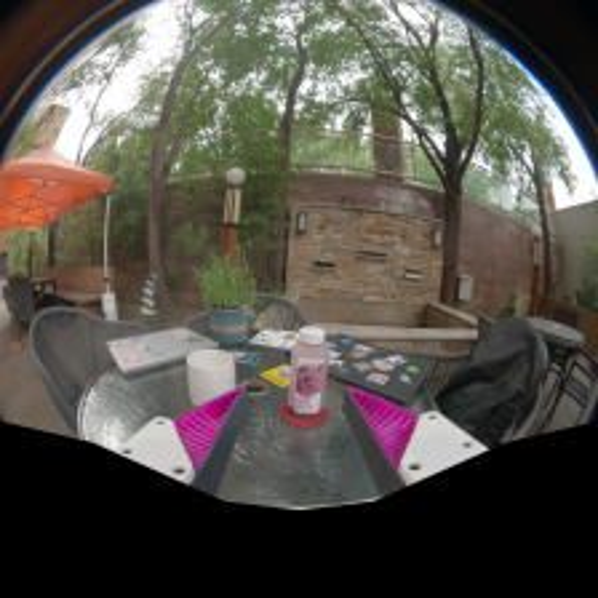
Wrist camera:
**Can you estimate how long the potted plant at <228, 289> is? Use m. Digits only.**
0.271

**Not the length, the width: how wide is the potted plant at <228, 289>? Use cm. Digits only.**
17.7

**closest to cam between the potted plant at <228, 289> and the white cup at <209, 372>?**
white cup

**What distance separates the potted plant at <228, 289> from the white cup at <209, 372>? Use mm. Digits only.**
388

